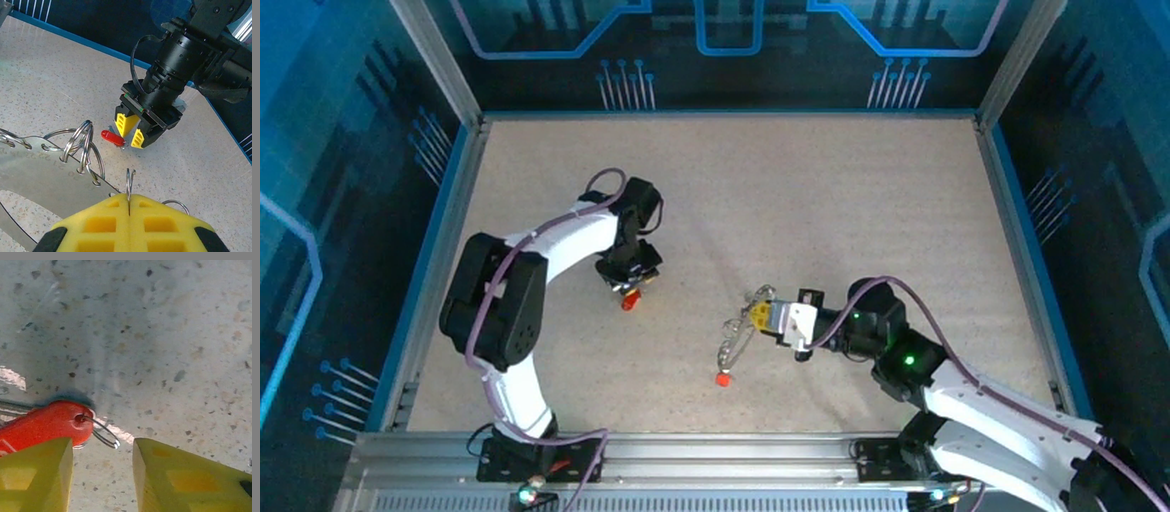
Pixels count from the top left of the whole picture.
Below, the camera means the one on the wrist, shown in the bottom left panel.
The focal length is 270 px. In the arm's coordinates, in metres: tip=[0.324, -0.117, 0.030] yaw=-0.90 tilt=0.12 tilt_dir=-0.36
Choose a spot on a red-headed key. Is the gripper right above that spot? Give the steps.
Red-headed key: at (39, 428)
Spot straight below the gripper: (98, 418)
Gap right in the image ≈ -0.024 m
Gap up in the image ≈ -0.001 m
Image right, in the arm's axes = (cos(yaw), sin(yaw)) = (cos(-0.90), sin(-0.90)) = (0.622, -0.783)
Image up, in the arm's axes = (-sin(yaw), cos(yaw)) = (0.783, 0.622)
Move = gap right · image right + gap up · image up = -0.024 · (0.622, -0.783) + (-0.001) · (0.783, 0.622) = (-0.016, 0.018) m
New position = tip + move = (0.324, -0.117) + (-0.016, 0.018) = (0.308, -0.099) m
Length of the move = √((-0.016)² + 0.018²) = 0.024 m
Lined up (within 0.02 m)? 0.024 ≥ 0.02, so no
